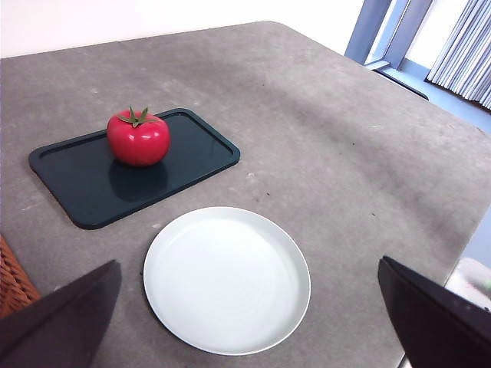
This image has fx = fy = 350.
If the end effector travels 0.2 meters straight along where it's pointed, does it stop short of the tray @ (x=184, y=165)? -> Yep.
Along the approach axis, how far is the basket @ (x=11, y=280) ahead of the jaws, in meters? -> 0.134 meters.
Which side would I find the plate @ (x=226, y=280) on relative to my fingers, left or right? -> Left.
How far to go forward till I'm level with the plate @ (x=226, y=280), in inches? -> 9.0 inches.
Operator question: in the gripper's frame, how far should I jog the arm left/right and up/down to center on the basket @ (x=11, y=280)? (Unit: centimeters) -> Left 19.6 centimeters, down 10.2 centimeters.
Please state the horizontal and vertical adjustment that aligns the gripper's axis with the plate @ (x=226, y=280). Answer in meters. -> Left 0.029 meters, down 0.171 meters.
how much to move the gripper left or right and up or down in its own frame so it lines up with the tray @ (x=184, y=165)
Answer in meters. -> Left 0.102 meters, down 0.087 meters.
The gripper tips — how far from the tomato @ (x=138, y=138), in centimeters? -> 38.2 centimeters.
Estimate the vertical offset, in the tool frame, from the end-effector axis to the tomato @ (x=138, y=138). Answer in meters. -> Down 0.034 meters.
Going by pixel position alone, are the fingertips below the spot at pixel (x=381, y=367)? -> Nope.
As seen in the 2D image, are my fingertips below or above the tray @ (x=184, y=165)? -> Below.
